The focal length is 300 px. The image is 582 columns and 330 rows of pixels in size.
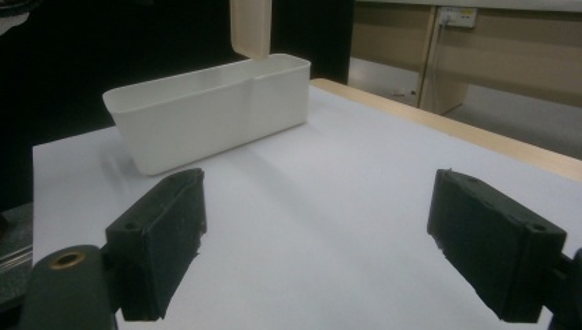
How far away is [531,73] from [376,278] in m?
1.638

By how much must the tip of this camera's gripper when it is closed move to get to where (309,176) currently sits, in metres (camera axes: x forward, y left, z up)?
(0.256, -0.014, -0.008)

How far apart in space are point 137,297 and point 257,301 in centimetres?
18.3

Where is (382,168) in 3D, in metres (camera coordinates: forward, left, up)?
(0.376, -0.115, -0.005)

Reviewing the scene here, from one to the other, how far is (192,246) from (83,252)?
29mm

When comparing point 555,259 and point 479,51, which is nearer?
point 555,259

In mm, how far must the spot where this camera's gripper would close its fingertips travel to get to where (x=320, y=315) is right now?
153

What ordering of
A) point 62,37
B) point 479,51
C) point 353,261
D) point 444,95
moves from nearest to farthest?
point 353,261, point 62,37, point 479,51, point 444,95

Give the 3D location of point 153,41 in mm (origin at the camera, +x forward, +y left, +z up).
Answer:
(909, 422, 376)

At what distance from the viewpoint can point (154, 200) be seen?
0.076 meters

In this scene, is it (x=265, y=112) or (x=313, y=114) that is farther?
(x=313, y=114)

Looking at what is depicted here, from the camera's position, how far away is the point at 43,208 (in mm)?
341

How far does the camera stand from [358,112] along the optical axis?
1.712 ft

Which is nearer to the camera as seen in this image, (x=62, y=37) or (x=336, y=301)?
(x=336, y=301)

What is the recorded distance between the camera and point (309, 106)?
550mm

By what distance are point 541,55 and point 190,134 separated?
1634 mm

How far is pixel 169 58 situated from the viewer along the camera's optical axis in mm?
960

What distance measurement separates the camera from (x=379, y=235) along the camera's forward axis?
0.930 ft

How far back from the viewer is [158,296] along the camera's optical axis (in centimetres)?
6.9

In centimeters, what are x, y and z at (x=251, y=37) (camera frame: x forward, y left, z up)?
(36.7, 4.8, 15.6)

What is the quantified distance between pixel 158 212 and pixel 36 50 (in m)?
0.995

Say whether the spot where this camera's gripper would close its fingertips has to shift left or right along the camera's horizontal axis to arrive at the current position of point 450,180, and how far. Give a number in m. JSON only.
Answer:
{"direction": "right", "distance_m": 0.039}

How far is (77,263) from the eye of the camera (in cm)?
6.0

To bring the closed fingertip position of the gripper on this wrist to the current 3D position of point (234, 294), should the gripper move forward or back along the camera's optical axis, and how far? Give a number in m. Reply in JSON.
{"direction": "forward", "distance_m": 0.127}

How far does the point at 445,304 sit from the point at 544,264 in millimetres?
188

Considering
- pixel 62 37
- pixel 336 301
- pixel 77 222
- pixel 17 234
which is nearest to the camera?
pixel 336 301

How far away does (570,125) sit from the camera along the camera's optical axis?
1.810 meters
